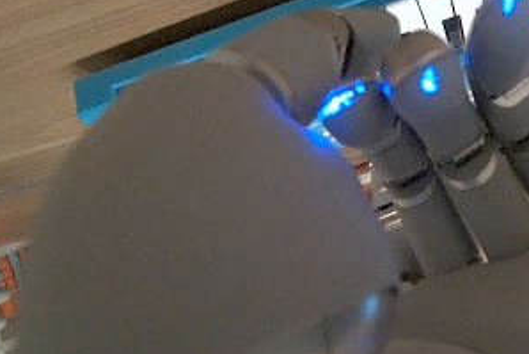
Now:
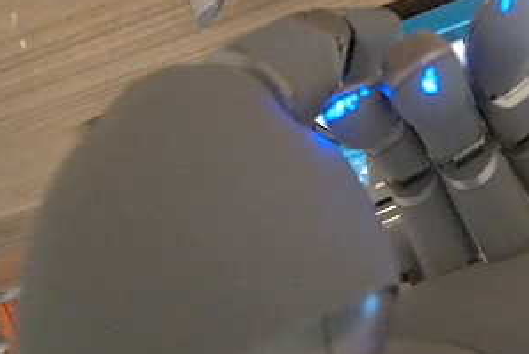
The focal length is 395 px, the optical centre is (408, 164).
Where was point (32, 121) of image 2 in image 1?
[19, 59]
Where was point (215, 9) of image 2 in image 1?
out of view
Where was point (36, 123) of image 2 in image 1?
[23, 61]
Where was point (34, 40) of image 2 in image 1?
out of view
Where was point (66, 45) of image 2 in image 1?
out of view
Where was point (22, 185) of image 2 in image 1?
[10, 130]
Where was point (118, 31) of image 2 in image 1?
out of view
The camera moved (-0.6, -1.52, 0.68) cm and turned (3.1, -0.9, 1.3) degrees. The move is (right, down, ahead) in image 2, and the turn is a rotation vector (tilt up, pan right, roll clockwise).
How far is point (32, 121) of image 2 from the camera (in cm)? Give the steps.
Match in image 1: (19, 59)
Lens distortion: small, but non-square pixels can throw off triangulation
Depth ≈ 22.2 cm
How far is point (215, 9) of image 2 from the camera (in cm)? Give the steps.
Match in image 1: out of view, so can't triangulate
Depth ≈ 17.3 cm
